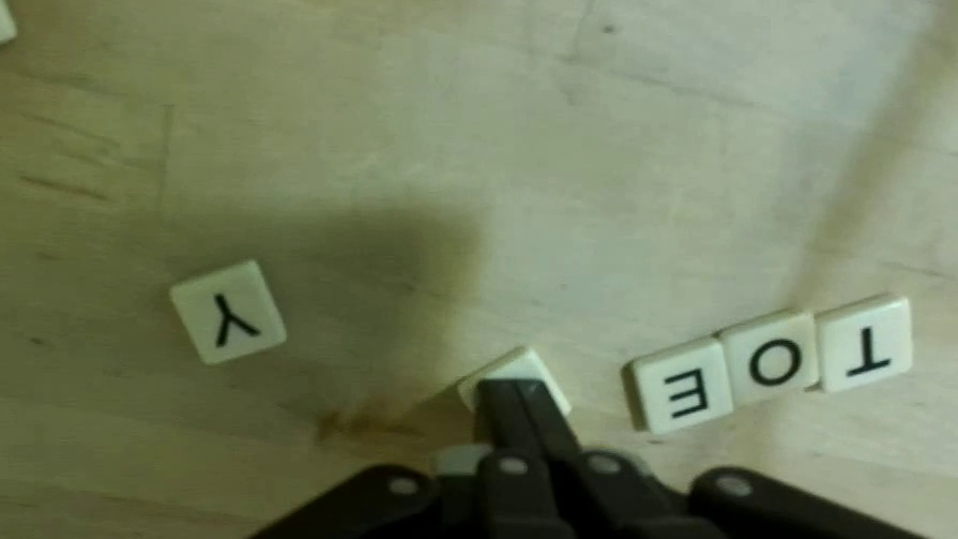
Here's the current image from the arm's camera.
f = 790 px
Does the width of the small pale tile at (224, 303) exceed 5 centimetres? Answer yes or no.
No
